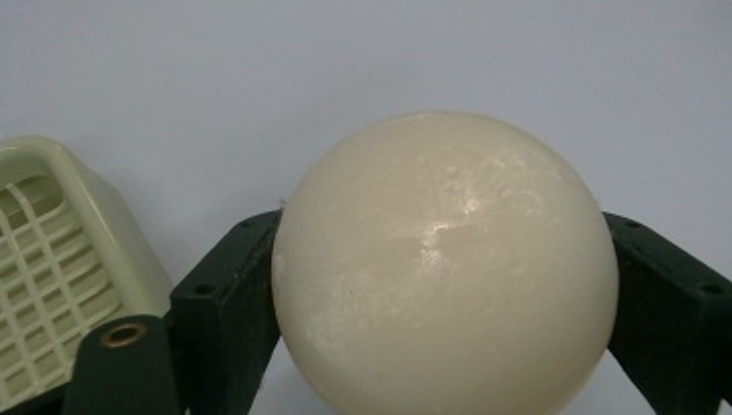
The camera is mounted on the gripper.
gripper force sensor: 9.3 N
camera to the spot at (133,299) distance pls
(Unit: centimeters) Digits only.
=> 13.5
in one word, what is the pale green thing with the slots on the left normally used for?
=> holding
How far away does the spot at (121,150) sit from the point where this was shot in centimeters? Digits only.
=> 20.4
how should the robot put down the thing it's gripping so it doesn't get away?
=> lower it gently, it could roll
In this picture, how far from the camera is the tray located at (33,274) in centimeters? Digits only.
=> 15.7
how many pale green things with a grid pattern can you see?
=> just one
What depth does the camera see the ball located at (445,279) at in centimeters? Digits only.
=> 6.7
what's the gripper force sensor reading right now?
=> 9.3 N
